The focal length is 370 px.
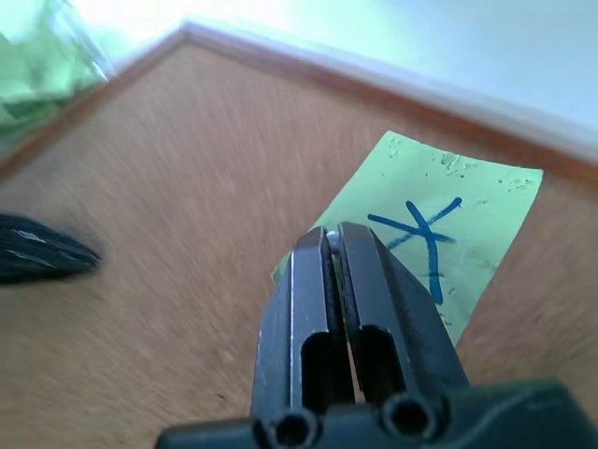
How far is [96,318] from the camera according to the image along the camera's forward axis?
174 millimetres

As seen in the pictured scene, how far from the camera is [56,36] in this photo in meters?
0.266

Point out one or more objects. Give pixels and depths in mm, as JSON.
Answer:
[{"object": "green note", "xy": [449, 233], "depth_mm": 152}]

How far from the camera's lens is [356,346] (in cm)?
6.4

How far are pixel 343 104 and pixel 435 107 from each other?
0.178 feet

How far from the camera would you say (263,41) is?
0.288 metres

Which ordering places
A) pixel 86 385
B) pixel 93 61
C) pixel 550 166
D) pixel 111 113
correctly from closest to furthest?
pixel 86 385 → pixel 550 166 → pixel 111 113 → pixel 93 61

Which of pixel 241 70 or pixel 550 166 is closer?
pixel 550 166

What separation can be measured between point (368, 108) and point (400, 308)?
17.9 centimetres

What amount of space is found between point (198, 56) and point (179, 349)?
223 mm

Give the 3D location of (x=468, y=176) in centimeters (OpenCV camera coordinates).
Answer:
(8.0, -2.2, 17.0)

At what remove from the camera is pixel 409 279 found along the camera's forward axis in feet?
0.244

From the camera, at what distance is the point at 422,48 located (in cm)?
26.6

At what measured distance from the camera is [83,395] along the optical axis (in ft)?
0.509

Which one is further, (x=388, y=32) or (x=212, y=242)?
(x=388, y=32)

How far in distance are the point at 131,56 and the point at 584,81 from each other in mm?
322

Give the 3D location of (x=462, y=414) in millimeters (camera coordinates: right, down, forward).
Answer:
(20, 23, 44)

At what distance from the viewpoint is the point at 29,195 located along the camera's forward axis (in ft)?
0.739
